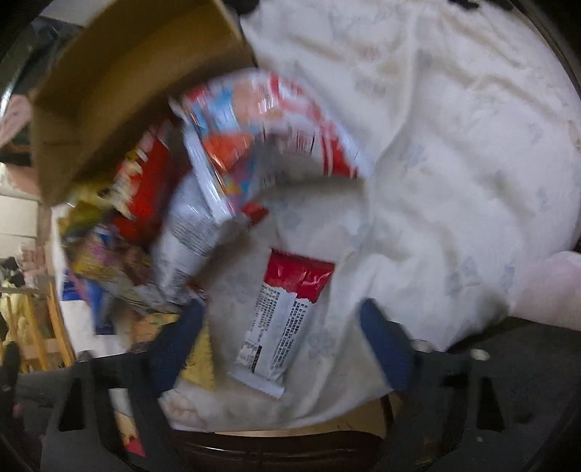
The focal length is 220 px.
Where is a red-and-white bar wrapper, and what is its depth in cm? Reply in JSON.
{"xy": [282, 319], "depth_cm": 14.2}
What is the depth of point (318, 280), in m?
0.138
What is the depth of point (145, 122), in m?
0.142
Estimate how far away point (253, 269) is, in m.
0.153
